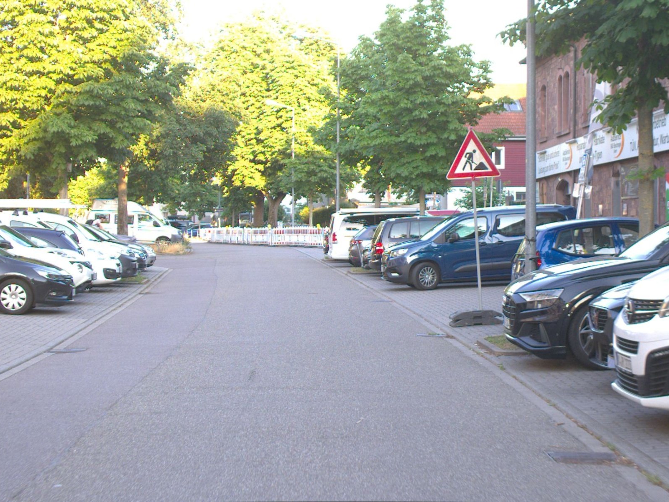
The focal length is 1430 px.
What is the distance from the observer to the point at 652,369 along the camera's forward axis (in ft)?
33.8

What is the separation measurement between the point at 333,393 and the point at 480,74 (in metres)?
30.2

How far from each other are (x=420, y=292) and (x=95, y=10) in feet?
39.4

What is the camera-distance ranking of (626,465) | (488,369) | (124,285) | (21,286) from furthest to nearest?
1. (124,285)
2. (21,286)
3. (488,369)
4. (626,465)

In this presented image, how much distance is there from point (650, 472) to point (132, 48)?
29.5 m

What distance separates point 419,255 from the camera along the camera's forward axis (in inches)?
1275

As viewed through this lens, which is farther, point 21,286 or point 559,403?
point 21,286

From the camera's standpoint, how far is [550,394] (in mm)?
13345

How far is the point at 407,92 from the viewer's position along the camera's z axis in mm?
41685

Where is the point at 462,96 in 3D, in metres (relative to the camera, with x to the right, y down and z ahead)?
(3.68, -4.39, 41.10)

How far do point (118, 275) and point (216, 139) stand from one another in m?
36.6

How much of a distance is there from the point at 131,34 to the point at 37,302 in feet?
46.2

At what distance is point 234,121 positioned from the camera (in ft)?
216

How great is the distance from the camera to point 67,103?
37034 mm

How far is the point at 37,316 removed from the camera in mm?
23360

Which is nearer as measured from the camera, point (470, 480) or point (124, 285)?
point (470, 480)

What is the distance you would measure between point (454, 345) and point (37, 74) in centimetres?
1969

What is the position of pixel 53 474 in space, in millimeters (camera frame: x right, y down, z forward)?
(-1744, 1377, 8894)

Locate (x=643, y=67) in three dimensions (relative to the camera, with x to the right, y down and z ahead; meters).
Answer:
(3.86, -2.27, 17.87)

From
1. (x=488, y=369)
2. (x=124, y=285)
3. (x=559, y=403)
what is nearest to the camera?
(x=559, y=403)

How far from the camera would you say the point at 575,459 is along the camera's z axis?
9641 millimetres

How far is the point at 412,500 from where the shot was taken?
798 centimetres

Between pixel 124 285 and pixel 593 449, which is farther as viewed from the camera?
pixel 124 285
